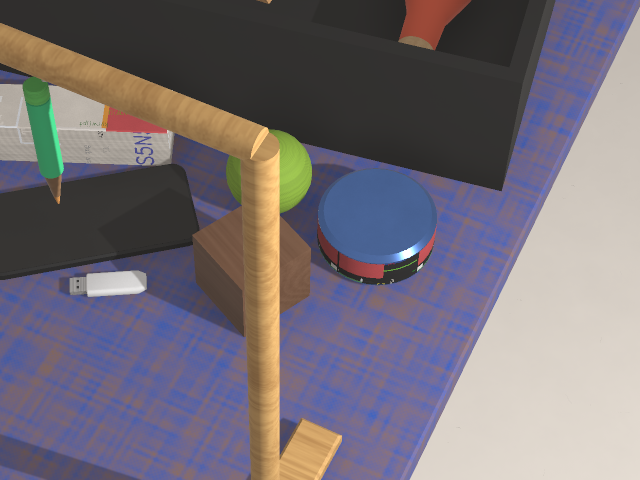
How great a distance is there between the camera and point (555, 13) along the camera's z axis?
4.032ft

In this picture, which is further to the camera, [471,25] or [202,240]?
[471,25]

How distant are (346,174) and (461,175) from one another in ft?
0.304

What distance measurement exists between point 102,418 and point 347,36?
1.024 ft

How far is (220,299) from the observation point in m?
1.038

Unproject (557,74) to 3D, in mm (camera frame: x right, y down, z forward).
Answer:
(189, -132, 1189)

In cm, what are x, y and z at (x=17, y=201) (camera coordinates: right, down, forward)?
(-22.1, -2.8, 109.3)

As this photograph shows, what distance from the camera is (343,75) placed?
106.8 centimetres

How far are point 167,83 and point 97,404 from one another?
26.4cm

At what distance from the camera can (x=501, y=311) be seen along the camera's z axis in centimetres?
178.3

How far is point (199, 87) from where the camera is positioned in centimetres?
112.5

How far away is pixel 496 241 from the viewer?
3.581 ft

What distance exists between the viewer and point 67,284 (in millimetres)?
1061

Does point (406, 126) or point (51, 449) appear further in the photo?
point (406, 126)

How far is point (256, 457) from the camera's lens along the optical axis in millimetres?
854

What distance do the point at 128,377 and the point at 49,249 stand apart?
11.9cm

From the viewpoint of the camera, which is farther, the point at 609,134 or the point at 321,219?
the point at 609,134
